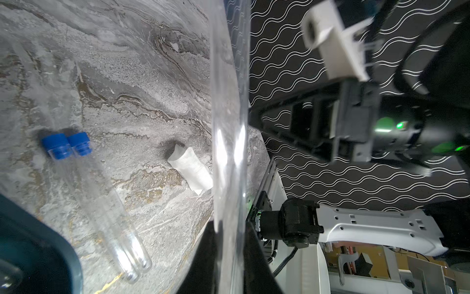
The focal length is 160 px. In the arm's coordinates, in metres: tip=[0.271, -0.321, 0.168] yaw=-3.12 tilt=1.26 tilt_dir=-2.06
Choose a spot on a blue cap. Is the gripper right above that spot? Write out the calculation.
Blue cap: pixel (79, 140)
Spot straight below the gripper: (104, 235)
Offset right in the image ≈ -0.054 m
Offset up in the image ≈ 0.075 m
Image right, in the arm's axes = (cos(yaw), sin(yaw)) = (cos(-3.12), sin(-3.12)) = (-1.000, -0.022)
Image up, in the arm's axes = (-sin(yaw), cos(yaw)) = (0.022, -1.000)
Move = offset right × image right + offset up × image up = -0.054 × (-1.000, -0.022) + 0.075 × (0.022, -1.000) = (0.056, -0.074) m
Goal = tip + move = (0.271, -0.321) + (0.056, -0.074) = (0.327, -0.395) m
Distance to move = √(0.056² + (-0.074)²) = 0.093 m
Lined up (within 0.02 m)? 0.093 ≥ 0.02, so no
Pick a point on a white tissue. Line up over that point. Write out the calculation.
White tissue: pixel (183, 159)
Spot straight below the gripper: (104, 235)
Offset right in the image ≈ 0.064 m
Offset up in the image ≈ 0.095 m
Image right, in the arm's axes = (cos(yaw), sin(yaw)) = (cos(-3.12), sin(-3.12)) = (-1.000, -0.022)
Image up, in the arm's axes = (-sin(yaw), cos(yaw)) = (0.022, -1.000)
Move = offset right × image right + offset up × image up = 0.064 × (-1.000, -0.022) + 0.095 × (0.022, -1.000) = (-0.062, -0.096) m
Goal = tip + move = (0.271, -0.321) + (-0.062, -0.096) = (0.209, -0.417) m
Distance to move = √((-0.062)² + (-0.096)²) = 0.114 m
Already lined up (within 0.02 m)? 0.114 ≥ 0.02, so no
